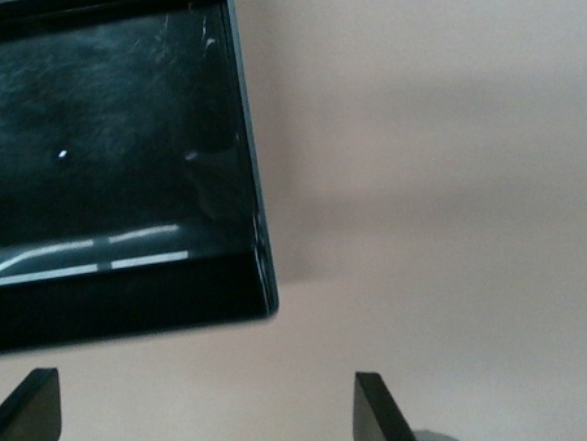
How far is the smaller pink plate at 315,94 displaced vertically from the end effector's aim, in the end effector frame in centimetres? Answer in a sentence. I'd need a view that shows the smaller pink plate, and this one doesn't.
At which pixel can you see the box, and how far away, in centimetres? 67,175, 42.3 centimetres
